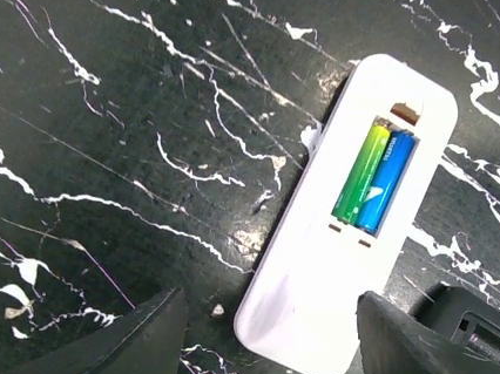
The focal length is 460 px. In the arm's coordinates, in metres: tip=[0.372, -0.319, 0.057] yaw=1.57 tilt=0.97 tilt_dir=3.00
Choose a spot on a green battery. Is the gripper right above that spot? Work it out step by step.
Green battery: pixel (350, 201)
Where the gripper would land: (256, 299)
Error right in the picture ≈ 0.035 m
Error up in the picture ≈ 0.039 m
Picture right, in the arm's axes = (cos(yaw), sin(yaw)) = (cos(1.57), sin(1.57)) = (0.001, 1.000)
Picture up, in the arm's axes = (-sin(yaw), cos(yaw)) = (-1.000, 0.001)
Move = error right * picture right + error up * picture up = 0.035 * (0.001, 1.000) + 0.039 * (-1.000, 0.001) = (-0.039, 0.035) m
Target = tip + move = (0.372, -0.319) + (-0.039, 0.035) = (0.333, -0.284) m
Distance to move = sqrt((-0.039)^2 + 0.035^2) = 0.052 m
Lined up (within 0.02 m)? 0.052 >= 0.02, so no
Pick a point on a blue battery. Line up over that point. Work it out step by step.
Blue battery: pixel (403, 142)
Where the gripper would land: (256, 299)
Error right in the picture ≈ 0.058 m
Error up in the picture ≈ 0.064 m
Picture right, in the arm's axes = (cos(yaw), sin(yaw)) = (cos(1.57), sin(1.57)) = (0.001, 1.000)
Picture up, in the arm's axes = (-sin(yaw), cos(yaw)) = (-1.000, 0.001)
Move = error right * picture right + error up * picture up = 0.058 * (0.001, 1.000) + 0.064 * (-1.000, 0.001) = (-0.064, 0.058) m
Target = tip + move = (0.372, -0.319) + (-0.064, 0.058) = (0.308, -0.261) m
Distance to move = sqrt((-0.064)^2 + 0.058^2) = 0.086 m
Lined up already (within 0.02 m)? 0.086 >= 0.02, so no
